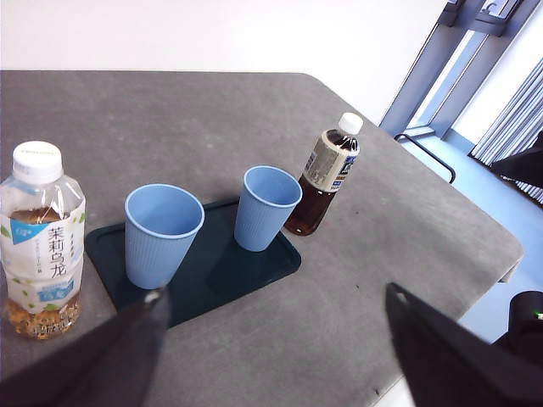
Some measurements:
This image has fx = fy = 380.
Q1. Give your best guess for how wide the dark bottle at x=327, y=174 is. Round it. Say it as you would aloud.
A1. Six centimetres

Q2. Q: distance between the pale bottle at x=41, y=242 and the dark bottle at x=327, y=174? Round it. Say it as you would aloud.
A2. Thirty-seven centimetres

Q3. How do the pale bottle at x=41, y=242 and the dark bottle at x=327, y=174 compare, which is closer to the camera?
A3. The pale bottle

